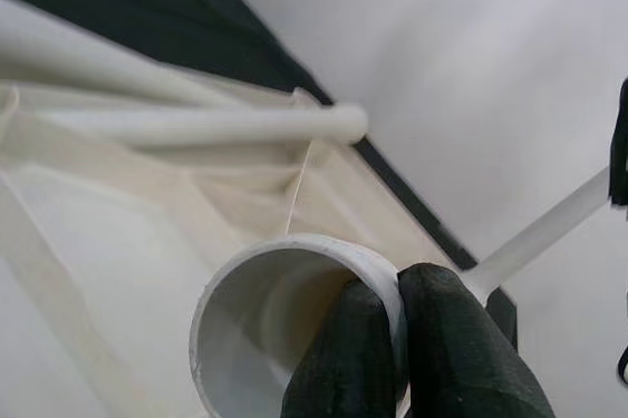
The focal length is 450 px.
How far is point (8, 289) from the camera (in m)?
0.171
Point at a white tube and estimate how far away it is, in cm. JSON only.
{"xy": [157, 127], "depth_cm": 29.2}
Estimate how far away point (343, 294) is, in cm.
8.3
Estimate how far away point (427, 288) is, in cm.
8.1
